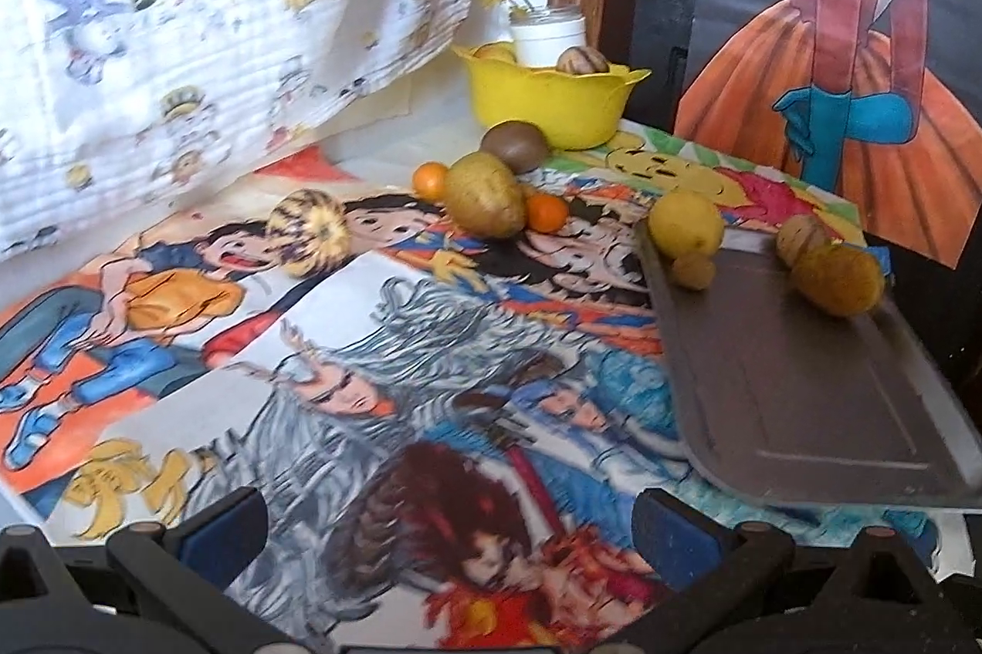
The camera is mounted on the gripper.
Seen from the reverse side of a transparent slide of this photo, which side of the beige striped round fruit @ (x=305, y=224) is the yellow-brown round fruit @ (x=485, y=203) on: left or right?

Left.

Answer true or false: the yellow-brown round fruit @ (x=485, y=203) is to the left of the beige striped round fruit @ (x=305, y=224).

False.

